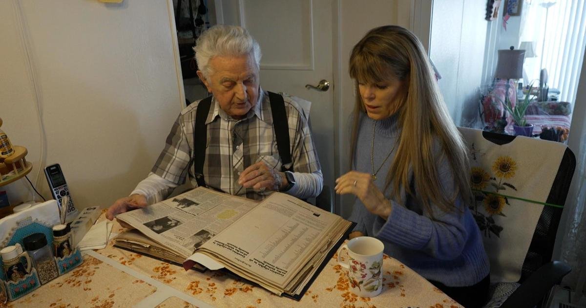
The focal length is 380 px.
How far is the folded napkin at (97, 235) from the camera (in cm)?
110.2
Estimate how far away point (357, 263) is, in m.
0.79
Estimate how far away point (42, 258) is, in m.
0.90
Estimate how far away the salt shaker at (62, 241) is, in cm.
94.8
